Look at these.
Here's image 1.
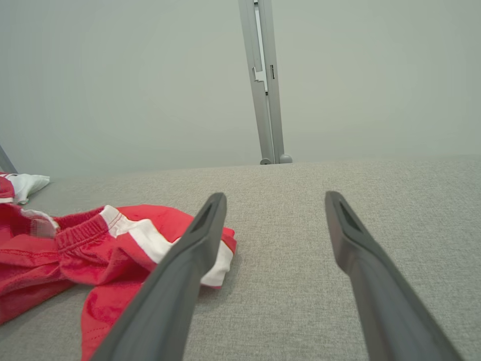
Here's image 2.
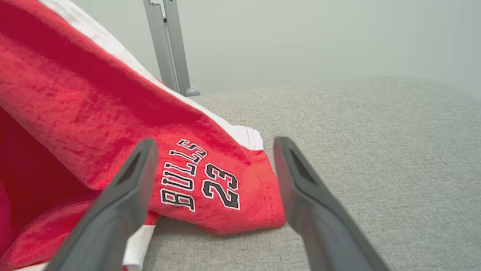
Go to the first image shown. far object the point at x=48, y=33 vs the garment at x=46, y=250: point at x=48, y=33
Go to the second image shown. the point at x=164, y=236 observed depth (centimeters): 22.3
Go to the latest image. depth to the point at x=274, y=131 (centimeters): 33.7
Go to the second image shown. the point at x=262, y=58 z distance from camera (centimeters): 66.4
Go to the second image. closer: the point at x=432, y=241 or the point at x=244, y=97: point at x=432, y=241
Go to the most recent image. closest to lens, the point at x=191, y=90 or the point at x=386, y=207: point at x=386, y=207
